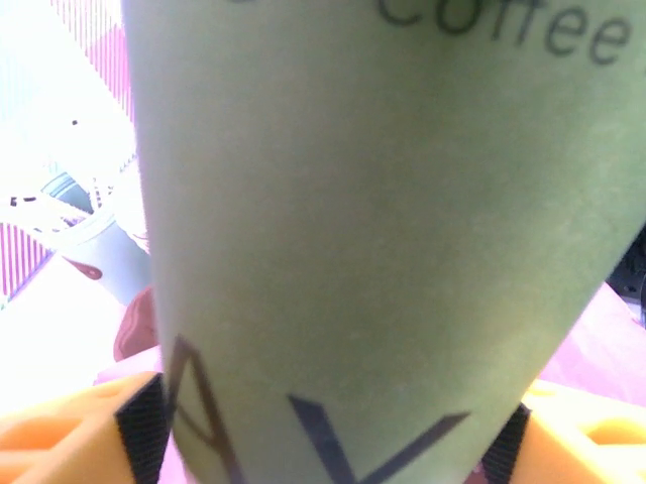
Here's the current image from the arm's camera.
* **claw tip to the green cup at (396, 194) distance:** 64 mm
